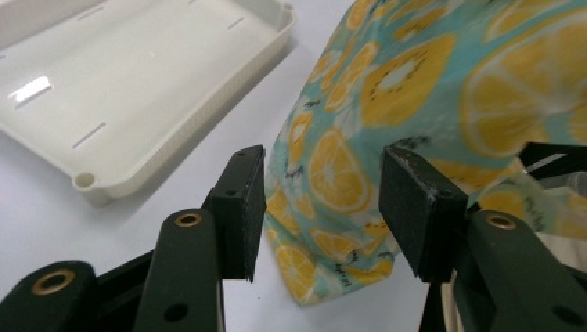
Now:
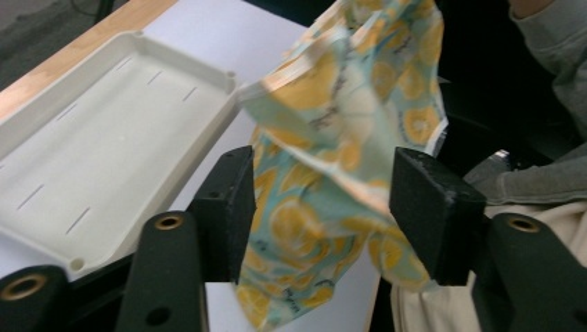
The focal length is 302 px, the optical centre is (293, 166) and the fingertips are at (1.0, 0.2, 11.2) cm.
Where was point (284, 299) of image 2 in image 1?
[333, 269]
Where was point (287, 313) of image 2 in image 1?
[336, 286]
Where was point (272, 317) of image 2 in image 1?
[319, 287]
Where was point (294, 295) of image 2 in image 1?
[356, 261]
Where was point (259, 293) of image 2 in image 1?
[304, 257]
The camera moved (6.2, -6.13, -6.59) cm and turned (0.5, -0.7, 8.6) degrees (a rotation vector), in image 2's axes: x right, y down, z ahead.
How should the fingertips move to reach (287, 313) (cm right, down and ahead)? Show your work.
Match in image 1: (336, 286)
Lens distortion: small
With the camera's turn undone = (336, 286) rotated by (-0.5, 0.7, -8.6) degrees = (358, 281)
Parallax in x = 358 - 287 = 71 px
Pixels from centre = 358 - 293 = 65 px
Depth = (focal length * move right - pixels from centre * move ahead) / parallax = (302 * 6.2 - 65 * (-6.59)) / 71 = (1872.4 - (-428.35)) / 71 = 2300.75 / 71 = 32.4 cm
Right of the camera = (x - centre x) * depth / focal length = (287 - 293) * 32.4 / 302 = -0.6 cm
Down from the camera = (y - centre y) * depth / focal length = (313 - 166) * 32.4 / 302 = 15.8 cm
From the fingertips = (right, down, depth) - fingertips = (-0.6, 15.8, 32.4) - (1.0, 0.2, 11.2) = (-1.6, 15.6, 21.2) cm
Would closing now pinch that exact spot? no
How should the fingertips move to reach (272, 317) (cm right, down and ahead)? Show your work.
Match in image 1: (319, 287)
Lens distortion: small
With the camera's turn undone = (319, 287) rotated by (-0.5, 0.7, -8.6) degrees = (341, 285)
Parallax in x = 341 - 272 = 69 px
Pixels from centre = 341 - 293 = 48 px
Depth = (focal length * move right - pixels from centre * move ahead) / parallax = (302 * 6.2 - 48 * (-6.59)) / 69 = (1872.4 - (-316.32)) / 69 = 2188.72 / 69 = 31.7 cm
Right of the camera: about -2.3 cm
Down from the camera: about 16.0 cm
From the fingertips = (right, down, depth) - fingertips = (-2.3, 16.0, 31.7) - (1.0, 0.2, 11.2) = (-3.3, 15.8, 20.5) cm
Would closing now pinch that exact spot? no
